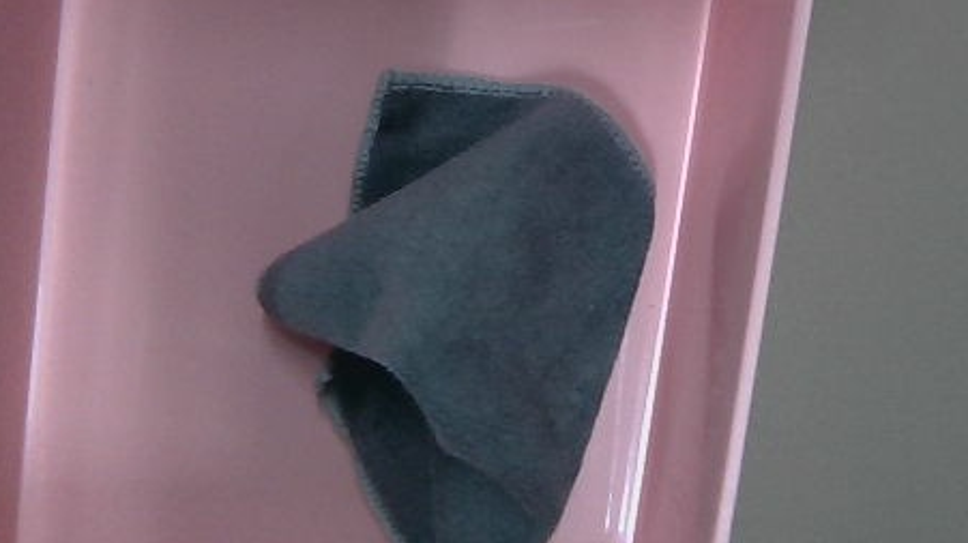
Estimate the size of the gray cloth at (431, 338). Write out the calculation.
True size ≈ 16.1 cm
Edge pixels: (377, 508), (513, 87)
Size in the image = √((513 − 377)² + (508 − 87)²) = 442 px
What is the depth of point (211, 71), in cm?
34.7
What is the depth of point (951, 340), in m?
0.374
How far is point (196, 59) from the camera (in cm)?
34.6
